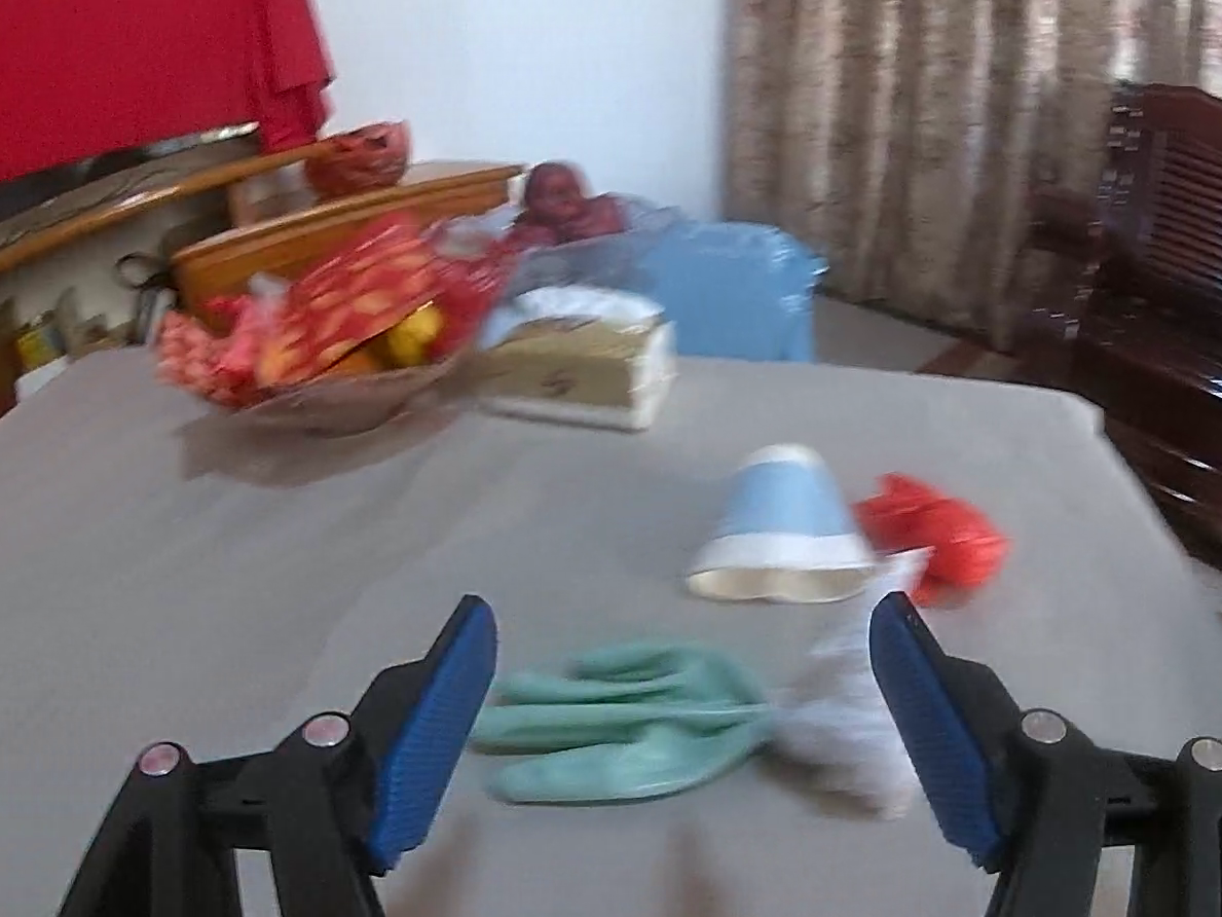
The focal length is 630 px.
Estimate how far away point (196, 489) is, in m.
0.37
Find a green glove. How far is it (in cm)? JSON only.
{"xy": [621, 727], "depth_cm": 21.9}
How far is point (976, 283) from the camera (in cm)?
190.8
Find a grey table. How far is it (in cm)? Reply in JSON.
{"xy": [168, 557], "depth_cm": 30.0}
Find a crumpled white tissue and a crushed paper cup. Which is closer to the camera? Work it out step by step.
Crumpled white tissue: pixel (846, 722), depth ≈ 18.6 cm
Crushed paper cup: pixel (774, 532), depth ≈ 29.6 cm
Comparison: 18.6 < 29.6
Closer: crumpled white tissue
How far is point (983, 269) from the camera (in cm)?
187.9
